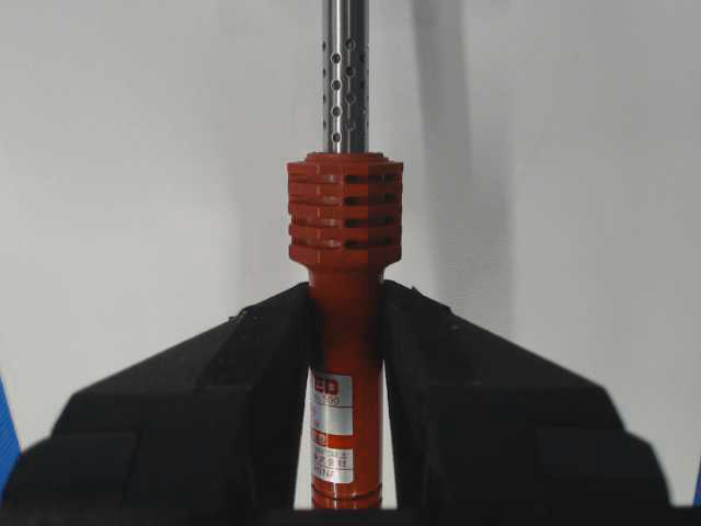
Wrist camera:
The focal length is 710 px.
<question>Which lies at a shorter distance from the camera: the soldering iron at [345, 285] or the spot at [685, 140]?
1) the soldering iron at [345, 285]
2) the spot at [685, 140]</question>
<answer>1) the soldering iron at [345, 285]</answer>
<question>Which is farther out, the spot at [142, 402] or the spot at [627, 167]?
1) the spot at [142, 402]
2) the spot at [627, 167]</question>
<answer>2) the spot at [627, 167]</answer>
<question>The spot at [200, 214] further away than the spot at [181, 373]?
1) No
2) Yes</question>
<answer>2) Yes</answer>
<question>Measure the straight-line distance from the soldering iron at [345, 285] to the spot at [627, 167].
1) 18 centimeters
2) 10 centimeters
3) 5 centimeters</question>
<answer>2) 10 centimeters</answer>
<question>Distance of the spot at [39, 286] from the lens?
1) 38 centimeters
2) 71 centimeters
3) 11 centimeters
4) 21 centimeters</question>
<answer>4) 21 centimeters</answer>
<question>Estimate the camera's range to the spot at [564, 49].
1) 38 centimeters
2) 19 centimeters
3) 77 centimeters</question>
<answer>2) 19 centimeters</answer>
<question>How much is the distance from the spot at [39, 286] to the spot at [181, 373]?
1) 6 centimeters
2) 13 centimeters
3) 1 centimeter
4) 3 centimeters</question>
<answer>2) 13 centimeters</answer>
